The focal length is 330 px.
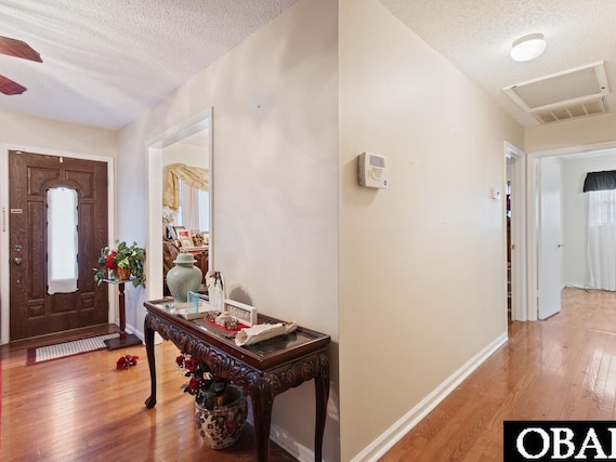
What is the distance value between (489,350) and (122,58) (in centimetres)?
392

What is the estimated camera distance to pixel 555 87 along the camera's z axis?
3.09 meters

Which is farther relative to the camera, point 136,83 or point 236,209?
point 136,83

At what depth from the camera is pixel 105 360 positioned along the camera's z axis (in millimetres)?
3019

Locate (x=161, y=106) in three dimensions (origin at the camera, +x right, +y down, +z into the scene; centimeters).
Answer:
(-141, -120, 316)

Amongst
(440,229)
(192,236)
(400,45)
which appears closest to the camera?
(400,45)

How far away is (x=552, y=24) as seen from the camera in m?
2.14

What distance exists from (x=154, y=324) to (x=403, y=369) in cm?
163

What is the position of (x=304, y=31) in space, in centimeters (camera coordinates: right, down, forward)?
(-2, -105, 176)

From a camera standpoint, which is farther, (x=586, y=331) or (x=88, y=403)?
(x=586, y=331)

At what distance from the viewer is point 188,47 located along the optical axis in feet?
7.34

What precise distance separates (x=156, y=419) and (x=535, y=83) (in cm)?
398

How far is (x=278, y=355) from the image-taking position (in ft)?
4.64

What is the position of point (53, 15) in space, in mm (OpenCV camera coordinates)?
(-1469, -1242, 1867)

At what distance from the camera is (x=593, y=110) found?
12.3 ft

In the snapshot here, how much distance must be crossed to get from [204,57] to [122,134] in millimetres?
2219

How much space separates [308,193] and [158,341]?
269 cm

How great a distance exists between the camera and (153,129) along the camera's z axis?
10.8 ft

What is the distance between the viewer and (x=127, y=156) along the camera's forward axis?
3.88 metres

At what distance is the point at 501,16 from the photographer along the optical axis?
6.66 feet

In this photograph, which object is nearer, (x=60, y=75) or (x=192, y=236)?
(x=60, y=75)

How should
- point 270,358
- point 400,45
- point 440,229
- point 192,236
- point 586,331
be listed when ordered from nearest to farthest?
point 270,358, point 400,45, point 440,229, point 586,331, point 192,236

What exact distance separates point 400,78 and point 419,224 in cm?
92
